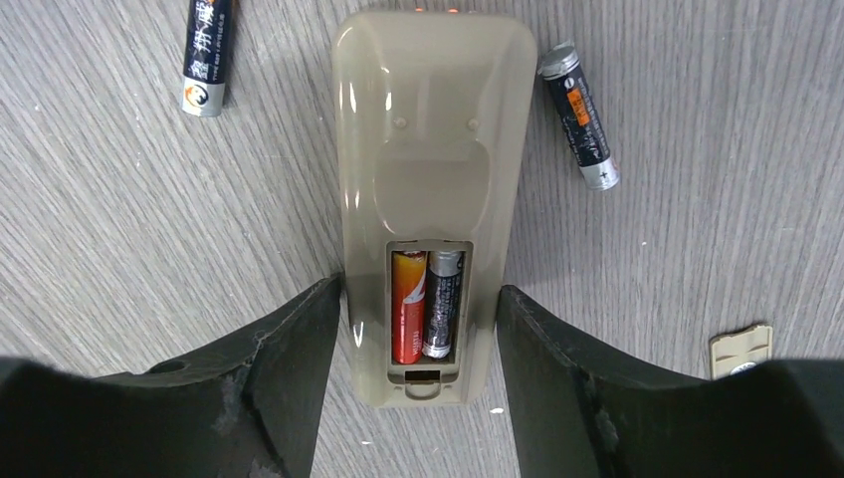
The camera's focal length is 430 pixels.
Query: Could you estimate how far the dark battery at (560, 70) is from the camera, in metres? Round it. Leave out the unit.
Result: 0.11
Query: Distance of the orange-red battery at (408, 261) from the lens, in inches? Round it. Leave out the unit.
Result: 5
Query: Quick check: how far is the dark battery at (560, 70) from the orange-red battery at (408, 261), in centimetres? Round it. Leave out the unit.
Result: 6
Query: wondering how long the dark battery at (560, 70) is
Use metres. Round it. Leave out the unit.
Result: 0.04
